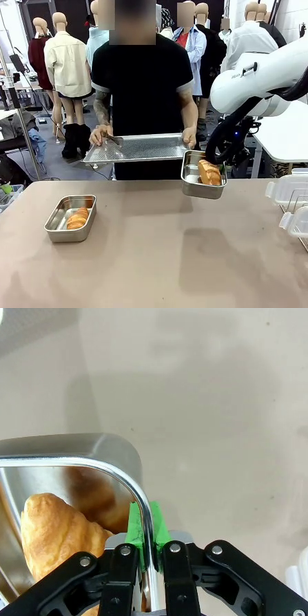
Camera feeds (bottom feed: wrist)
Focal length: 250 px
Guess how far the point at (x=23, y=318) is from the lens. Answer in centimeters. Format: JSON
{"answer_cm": 25.9}
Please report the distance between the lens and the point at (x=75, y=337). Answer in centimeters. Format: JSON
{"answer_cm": 26.3}
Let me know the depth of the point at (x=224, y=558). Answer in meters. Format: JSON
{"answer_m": 0.096}
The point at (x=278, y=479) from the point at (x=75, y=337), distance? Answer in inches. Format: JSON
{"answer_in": 11.8}
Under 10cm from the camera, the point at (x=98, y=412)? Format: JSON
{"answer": false}
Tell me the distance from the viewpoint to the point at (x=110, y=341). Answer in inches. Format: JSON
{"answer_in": 10.2}
